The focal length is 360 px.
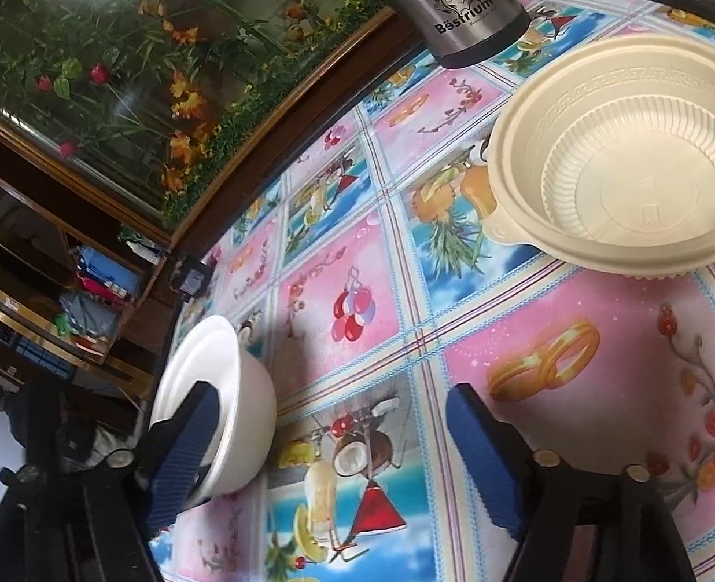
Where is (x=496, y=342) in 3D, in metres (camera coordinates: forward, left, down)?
(0.156, -0.065, 0.024)

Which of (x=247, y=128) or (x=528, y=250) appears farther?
(x=247, y=128)

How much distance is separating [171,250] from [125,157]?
17.69 inches

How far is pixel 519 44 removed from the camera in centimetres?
25.4

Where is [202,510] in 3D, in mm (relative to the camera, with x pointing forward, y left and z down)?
(248, 133, 194)

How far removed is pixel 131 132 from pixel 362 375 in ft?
4.522

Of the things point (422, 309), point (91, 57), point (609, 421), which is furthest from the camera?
point (91, 57)

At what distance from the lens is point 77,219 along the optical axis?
123.9 cm

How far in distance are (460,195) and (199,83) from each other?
3.824ft

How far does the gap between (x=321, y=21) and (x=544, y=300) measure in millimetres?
1172

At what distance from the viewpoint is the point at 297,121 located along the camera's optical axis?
3.492 feet

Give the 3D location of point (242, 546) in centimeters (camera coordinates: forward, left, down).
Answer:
(19.5, 7.8, 18.2)

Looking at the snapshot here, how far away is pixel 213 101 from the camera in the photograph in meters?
1.047

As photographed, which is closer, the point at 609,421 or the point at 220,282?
the point at 609,421

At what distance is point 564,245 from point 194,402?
131 mm

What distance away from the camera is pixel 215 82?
3.273 feet

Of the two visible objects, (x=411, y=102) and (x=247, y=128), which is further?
(x=247, y=128)

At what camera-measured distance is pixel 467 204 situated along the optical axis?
214 millimetres

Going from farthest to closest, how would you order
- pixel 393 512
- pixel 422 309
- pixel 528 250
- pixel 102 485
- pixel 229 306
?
pixel 229 306
pixel 422 309
pixel 528 250
pixel 393 512
pixel 102 485

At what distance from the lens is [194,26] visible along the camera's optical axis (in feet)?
2.724

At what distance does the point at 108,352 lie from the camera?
64.14 inches

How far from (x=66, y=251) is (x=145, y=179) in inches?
35.60

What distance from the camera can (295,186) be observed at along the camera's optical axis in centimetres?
46.0
